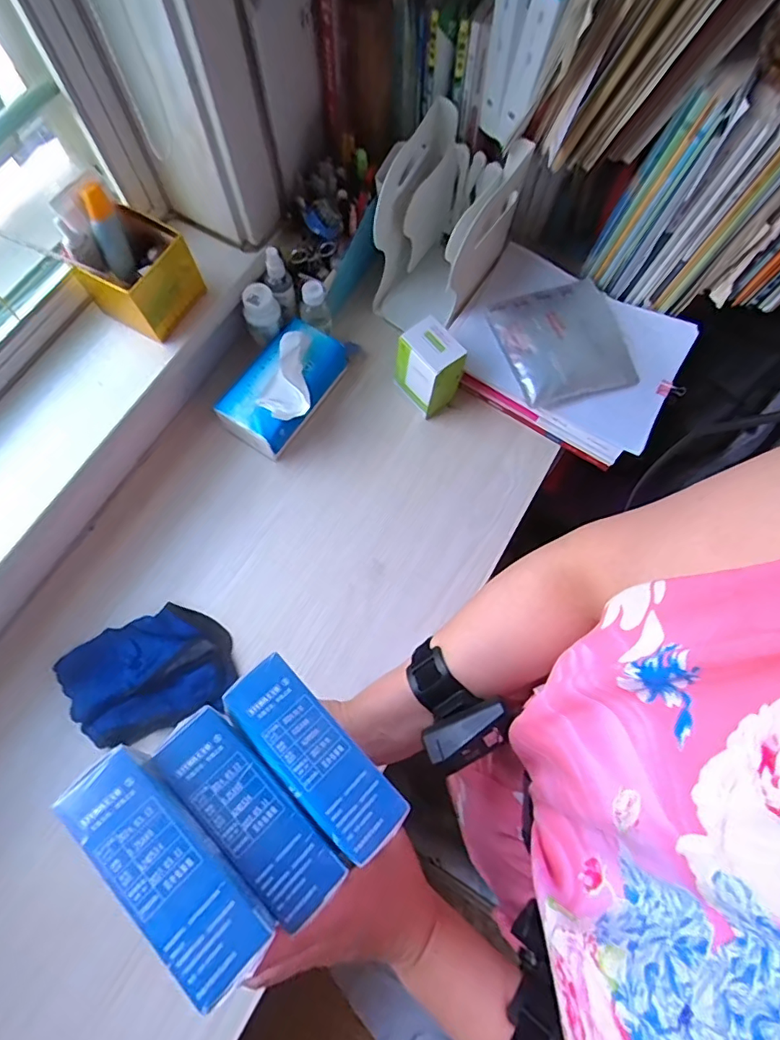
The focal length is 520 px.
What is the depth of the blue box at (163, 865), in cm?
24.3
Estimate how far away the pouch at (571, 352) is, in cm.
76.3
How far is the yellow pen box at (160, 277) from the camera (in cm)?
64.2
